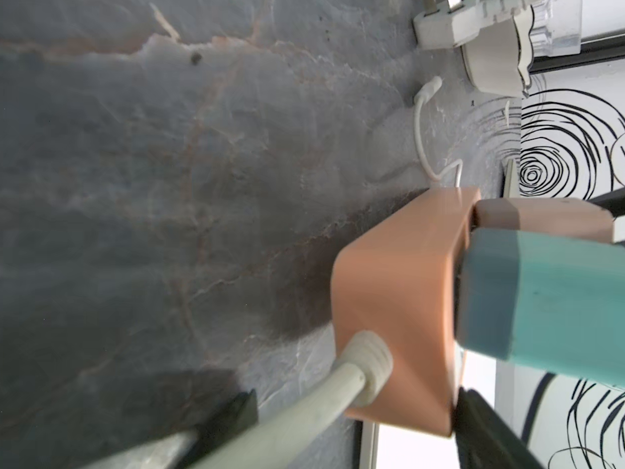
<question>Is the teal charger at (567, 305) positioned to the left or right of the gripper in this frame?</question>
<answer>Should be right.</answer>
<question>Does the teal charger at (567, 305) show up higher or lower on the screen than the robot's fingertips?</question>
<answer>In the picture, the teal charger at (567, 305) appears higher than the robot's fingertips.</answer>
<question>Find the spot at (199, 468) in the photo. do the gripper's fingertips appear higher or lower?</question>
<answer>The gripper's fingertips are higher in the photo.</answer>
